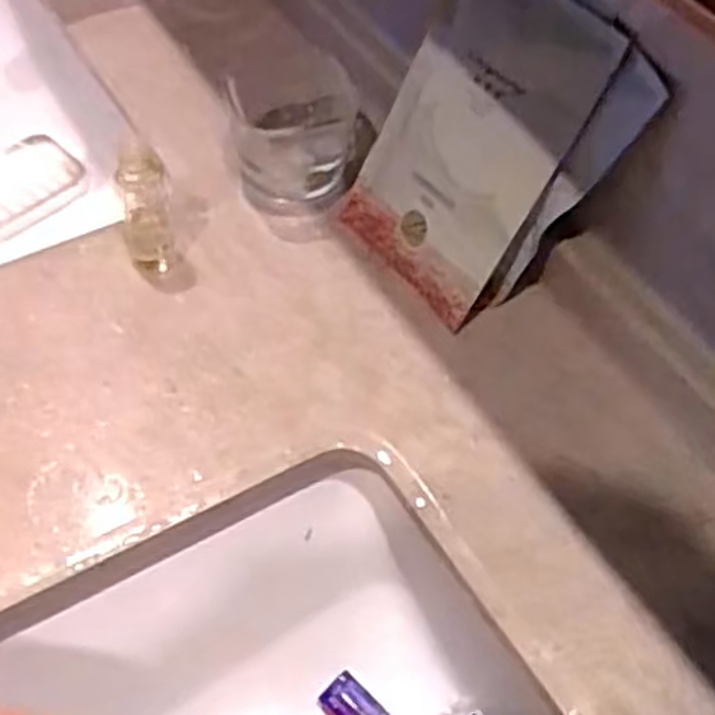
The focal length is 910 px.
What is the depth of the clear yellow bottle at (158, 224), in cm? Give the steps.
Edge pixels: (128, 137), (169, 292)
Physical size: about 9.8 cm
Size in pixels = sqrt((169 - 128)^2 + (292 - 137)^2) = 160 px
Depth = focal length * physical size / size in pixels = 910 * 9.8 / 160 = 55.7 cm
